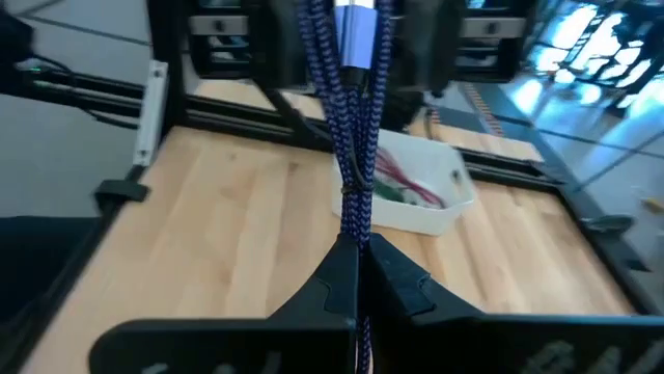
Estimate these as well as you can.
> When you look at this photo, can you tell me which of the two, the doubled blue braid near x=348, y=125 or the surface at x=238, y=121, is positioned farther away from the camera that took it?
surface at x=238, y=121
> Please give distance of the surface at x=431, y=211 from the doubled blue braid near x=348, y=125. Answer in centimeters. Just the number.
39
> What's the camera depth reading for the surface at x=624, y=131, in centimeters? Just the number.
342
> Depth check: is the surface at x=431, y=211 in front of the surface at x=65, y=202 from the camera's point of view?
yes
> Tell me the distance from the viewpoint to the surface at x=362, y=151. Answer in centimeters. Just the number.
10
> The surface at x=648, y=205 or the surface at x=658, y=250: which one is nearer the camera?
surface at x=658, y=250
